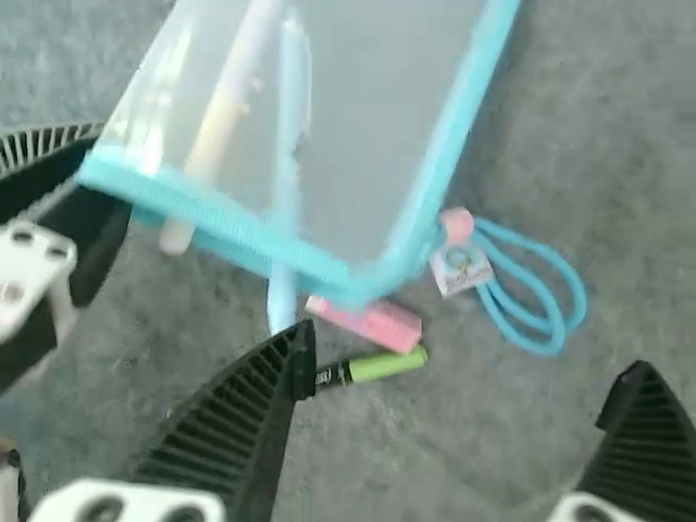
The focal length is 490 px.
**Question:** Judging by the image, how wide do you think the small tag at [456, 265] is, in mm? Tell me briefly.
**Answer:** The true width of the small tag at [456, 265] is 28 mm.

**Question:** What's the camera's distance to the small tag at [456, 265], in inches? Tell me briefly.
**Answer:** Relative to the camera, the small tag at [456, 265] sits at a depth of 10.0 in.

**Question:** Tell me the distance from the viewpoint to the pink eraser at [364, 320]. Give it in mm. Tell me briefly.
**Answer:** Seen from the camera, the pink eraser at [364, 320] lies at a depth of 252 mm.

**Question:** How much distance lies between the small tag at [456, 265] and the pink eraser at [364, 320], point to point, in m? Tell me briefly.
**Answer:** Straight-line distance, the small tag at [456, 265] to the pink eraser at [364, 320]: 0.055 m.

